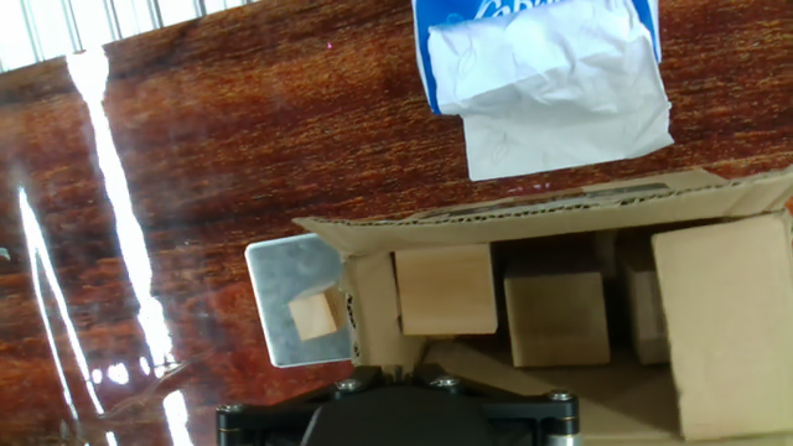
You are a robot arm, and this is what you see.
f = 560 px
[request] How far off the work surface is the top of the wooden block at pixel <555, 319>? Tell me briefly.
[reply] Its top is 6.5 cm up.
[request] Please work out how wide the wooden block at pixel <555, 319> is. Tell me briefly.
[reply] Around 5.9 cm, I'd say.
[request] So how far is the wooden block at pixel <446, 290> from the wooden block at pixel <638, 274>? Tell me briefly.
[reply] Roughly 11.7 cm in a straight line.
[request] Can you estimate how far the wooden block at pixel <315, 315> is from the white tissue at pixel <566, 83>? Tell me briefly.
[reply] My estimate is 23.5 cm.
